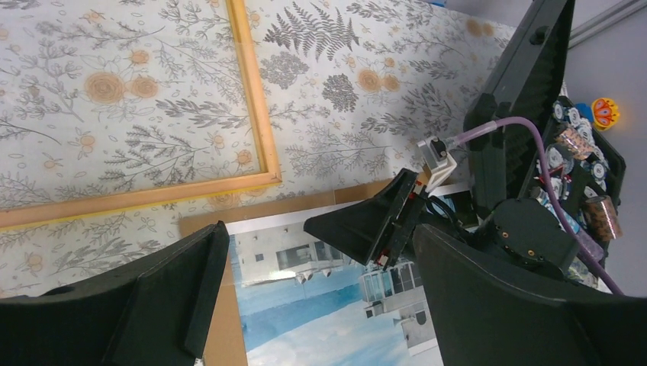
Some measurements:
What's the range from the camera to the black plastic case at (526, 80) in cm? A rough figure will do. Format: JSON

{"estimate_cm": 38}

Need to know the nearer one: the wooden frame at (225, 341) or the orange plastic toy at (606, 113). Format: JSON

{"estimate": "wooden frame"}

